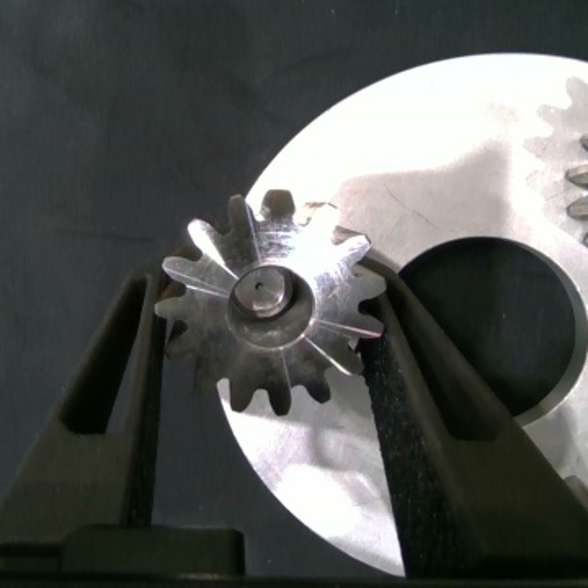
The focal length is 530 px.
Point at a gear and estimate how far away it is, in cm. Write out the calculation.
Position in the image: (271, 317)
Endpoints: (188, 227), (358, 371)
Apparent size = sqrt((358 - 188)^2 + (371 - 227)^2) = 223 px
Actual size ≈ 4.3 cm
Depth = focal length * actual size / apparent size = 530 * 4.3 / 223 = 10.2 cm
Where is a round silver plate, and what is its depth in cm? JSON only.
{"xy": [438, 154], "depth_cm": 12.4}
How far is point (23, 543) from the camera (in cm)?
6.4
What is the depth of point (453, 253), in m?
0.133
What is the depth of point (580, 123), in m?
0.118
